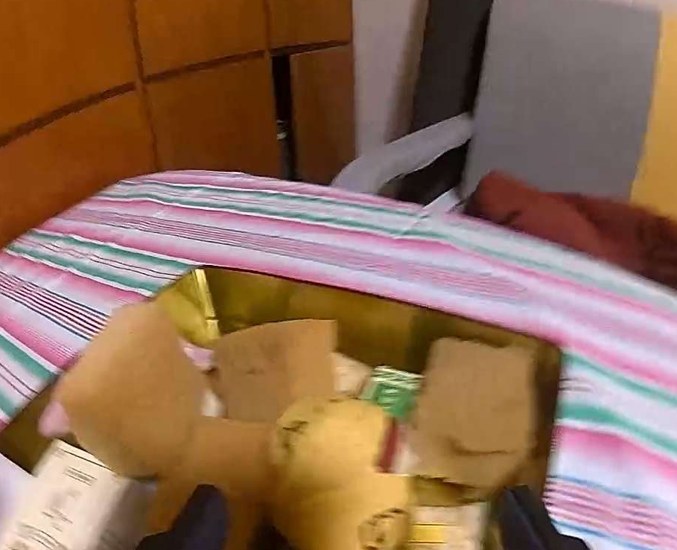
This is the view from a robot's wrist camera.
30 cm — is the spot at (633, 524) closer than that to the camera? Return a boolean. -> True
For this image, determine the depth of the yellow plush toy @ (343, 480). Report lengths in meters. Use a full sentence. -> The yellow plush toy @ (343, 480) sits 0.157 m from the camera.
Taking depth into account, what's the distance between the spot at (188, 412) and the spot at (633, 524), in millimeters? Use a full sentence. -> In the real scene, the spot at (188, 412) and the spot at (633, 524) are separated by 235 mm, point to point.
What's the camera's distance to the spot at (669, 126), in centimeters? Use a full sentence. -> From the lens, the spot at (669, 126) is about 69.9 cm away.
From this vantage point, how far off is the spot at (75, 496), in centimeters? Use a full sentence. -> The range from the camera to the spot at (75, 496) is 16.2 cm.
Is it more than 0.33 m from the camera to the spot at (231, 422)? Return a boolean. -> False
